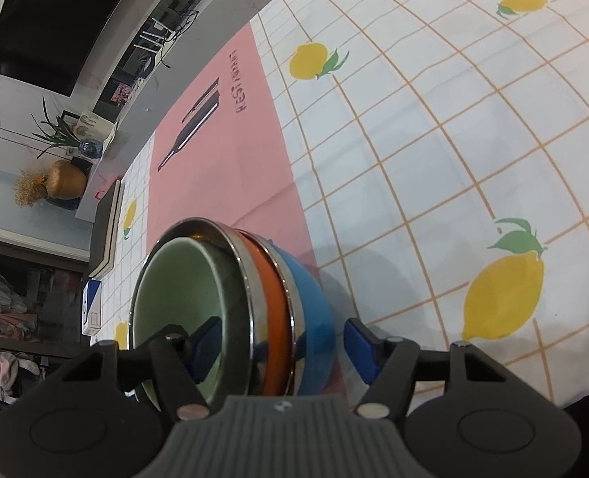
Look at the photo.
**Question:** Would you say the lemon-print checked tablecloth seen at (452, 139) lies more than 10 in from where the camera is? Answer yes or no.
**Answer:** no

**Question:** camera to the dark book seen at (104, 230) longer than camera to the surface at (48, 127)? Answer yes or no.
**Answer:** no

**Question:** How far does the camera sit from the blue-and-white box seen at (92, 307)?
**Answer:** 56.6 cm

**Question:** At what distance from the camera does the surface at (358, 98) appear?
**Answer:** 22.4 cm

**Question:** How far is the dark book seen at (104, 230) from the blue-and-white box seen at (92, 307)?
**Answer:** 17.8 cm

